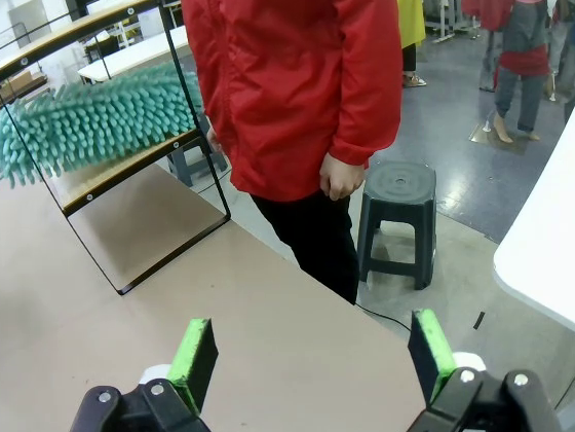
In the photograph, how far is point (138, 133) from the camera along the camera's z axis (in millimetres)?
433

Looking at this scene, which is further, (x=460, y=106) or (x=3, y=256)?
(x=460, y=106)

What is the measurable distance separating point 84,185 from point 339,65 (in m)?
0.413

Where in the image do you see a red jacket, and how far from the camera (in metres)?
(288, 75), 0.570 metres

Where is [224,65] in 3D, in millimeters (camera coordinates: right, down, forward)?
(-118, -279, 642)

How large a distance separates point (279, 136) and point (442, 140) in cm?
196.0

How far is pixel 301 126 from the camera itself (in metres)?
0.605

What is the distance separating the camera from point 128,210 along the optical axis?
0.646 meters

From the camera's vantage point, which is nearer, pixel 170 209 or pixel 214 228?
pixel 214 228

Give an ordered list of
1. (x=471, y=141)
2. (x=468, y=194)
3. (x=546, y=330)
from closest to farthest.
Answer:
(x=546, y=330)
(x=468, y=194)
(x=471, y=141)

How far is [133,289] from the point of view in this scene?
0.494 m

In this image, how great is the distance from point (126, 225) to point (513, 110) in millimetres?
2494

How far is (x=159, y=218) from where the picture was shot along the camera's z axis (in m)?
0.612

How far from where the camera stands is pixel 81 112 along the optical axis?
38.3 centimetres

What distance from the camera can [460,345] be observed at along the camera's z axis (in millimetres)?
1155

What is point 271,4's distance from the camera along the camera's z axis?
0.491 metres

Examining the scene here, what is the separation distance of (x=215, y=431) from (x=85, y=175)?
1.141 feet

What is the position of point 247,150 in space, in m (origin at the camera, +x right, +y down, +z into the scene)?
(-0.075, -0.123, 0.688)

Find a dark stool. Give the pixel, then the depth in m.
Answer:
(399, 182), 1.310 m
